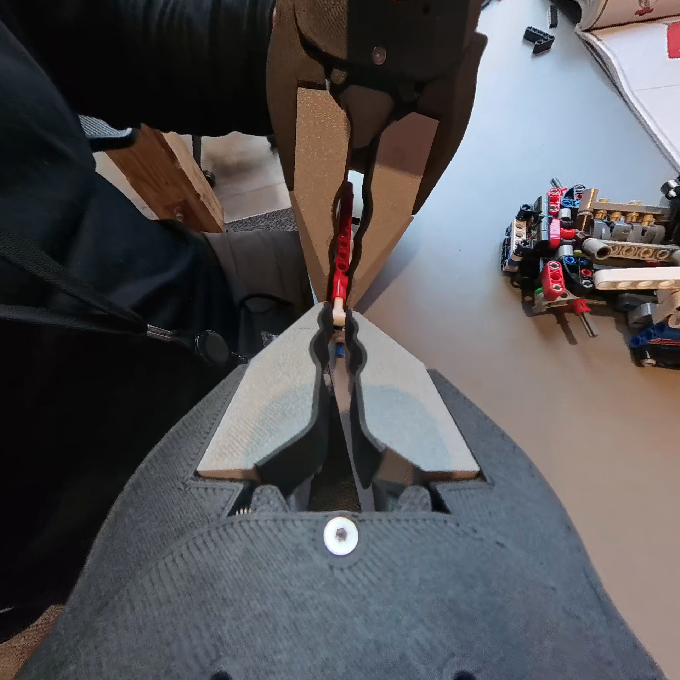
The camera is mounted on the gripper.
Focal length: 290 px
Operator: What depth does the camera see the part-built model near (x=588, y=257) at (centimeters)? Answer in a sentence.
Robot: The part-built model near (x=588, y=257) has a depth from the camera of 17.0 centimeters.
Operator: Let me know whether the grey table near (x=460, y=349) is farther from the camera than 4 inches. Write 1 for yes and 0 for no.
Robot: 1
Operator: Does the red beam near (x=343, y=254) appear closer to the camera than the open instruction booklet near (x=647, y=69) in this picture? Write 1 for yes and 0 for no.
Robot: 1
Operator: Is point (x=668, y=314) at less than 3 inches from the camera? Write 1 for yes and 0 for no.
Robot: 0
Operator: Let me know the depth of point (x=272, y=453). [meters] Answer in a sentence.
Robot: Measured from the camera, point (x=272, y=453) is 0.067 meters away.
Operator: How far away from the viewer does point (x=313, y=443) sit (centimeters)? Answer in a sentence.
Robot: Point (x=313, y=443) is at a depth of 7.2 centimeters.
